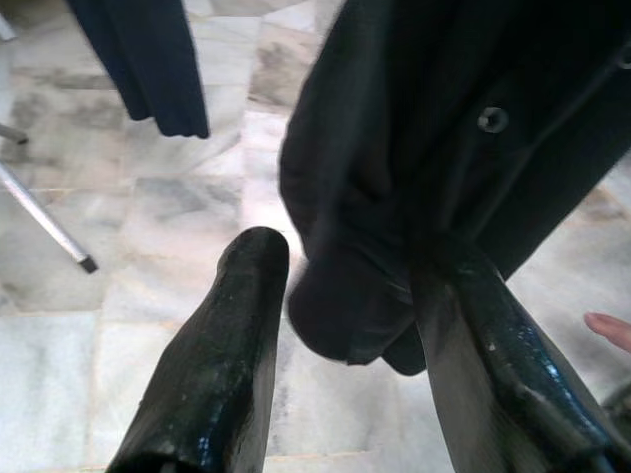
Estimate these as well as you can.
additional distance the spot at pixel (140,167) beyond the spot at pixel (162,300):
6 inches
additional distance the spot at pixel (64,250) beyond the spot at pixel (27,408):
5 inches
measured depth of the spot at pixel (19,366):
30 inches
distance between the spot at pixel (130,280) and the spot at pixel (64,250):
7 inches
